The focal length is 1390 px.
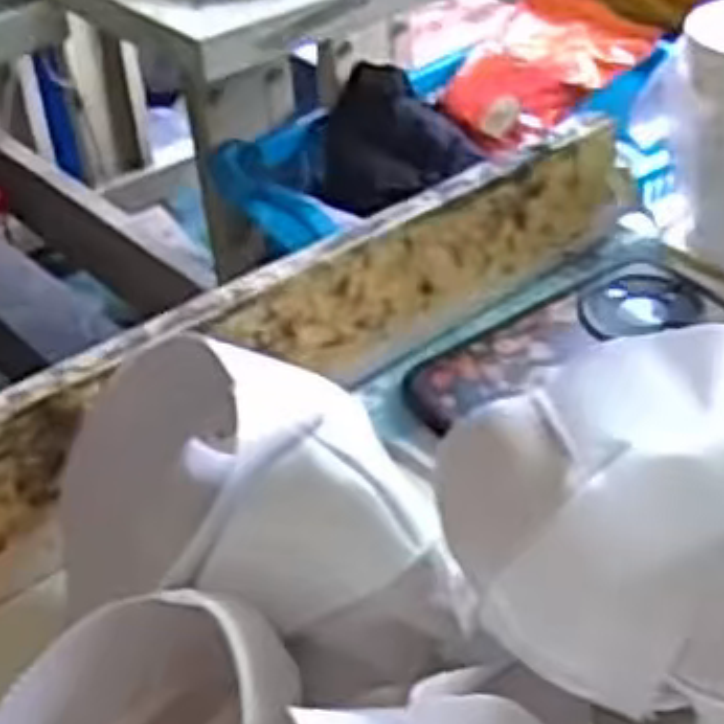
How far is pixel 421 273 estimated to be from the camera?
2.267ft

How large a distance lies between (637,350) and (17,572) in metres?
0.301

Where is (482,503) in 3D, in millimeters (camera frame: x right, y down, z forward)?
(37, 43, 424)

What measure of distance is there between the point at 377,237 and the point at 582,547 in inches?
11.31

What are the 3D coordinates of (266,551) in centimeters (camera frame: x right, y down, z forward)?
(-3.3, 6.7, 49.0)

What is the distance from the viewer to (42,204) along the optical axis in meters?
2.206

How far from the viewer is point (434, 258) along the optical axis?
694 millimetres

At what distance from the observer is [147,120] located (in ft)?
7.464

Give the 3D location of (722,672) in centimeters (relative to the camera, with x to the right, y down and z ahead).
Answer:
(10.3, 8.8, 38.9)

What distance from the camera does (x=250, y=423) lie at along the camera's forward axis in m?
0.491

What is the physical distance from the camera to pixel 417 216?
0.673 m

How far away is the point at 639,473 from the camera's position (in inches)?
15.97

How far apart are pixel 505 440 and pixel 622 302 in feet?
1.002

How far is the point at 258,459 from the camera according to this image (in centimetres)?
48.6

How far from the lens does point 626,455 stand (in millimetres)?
410

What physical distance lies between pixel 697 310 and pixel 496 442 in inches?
12.38
